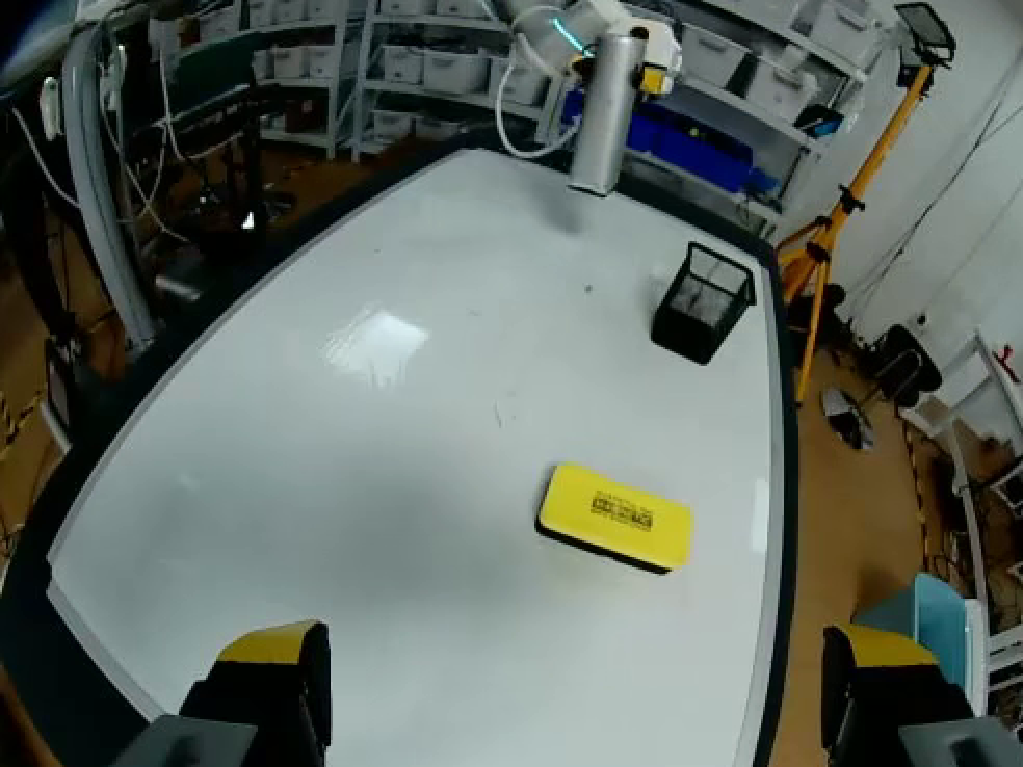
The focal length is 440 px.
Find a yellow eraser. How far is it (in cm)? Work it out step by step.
Position in the image: (595, 514)
Edges: (546, 495), (688, 542)
Size in the image = √((688 - 546)² + (542 - 495)²) = 150 px
True size ≈ 10.8 cm
Depth = focal length · true size / size in the image = 440 · 10.8 / 150 = 31.7 cm
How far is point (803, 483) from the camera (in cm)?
154.7
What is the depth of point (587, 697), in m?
0.250
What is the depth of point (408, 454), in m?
0.314
